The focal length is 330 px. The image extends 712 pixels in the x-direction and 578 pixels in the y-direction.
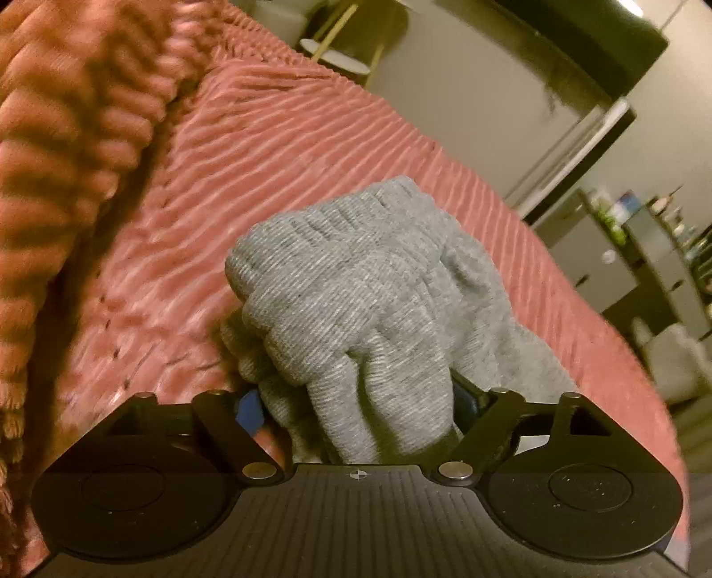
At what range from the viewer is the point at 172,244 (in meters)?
0.16

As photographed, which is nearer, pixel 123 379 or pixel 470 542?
pixel 470 542

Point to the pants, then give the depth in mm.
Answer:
(356,289), 111 mm

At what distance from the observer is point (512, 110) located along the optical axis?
140.3 centimetres

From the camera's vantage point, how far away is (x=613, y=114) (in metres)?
0.94

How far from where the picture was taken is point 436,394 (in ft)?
0.36

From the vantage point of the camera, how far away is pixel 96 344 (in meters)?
0.11

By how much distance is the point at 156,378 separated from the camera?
12.2cm

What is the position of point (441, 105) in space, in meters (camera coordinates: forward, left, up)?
(1.566, -0.451, 1.029)

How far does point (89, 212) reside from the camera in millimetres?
95

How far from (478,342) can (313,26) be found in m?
2.04

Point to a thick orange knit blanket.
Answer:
[66, 155]

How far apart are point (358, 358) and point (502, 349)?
4.33 inches

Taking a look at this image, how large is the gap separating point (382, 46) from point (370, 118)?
5.278ft

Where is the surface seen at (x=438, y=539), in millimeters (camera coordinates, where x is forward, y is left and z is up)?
(42, -13, -40)

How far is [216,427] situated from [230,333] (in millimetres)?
59

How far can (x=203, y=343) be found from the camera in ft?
0.46

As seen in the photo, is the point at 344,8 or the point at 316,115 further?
the point at 344,8

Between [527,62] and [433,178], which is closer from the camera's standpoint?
[433,178]
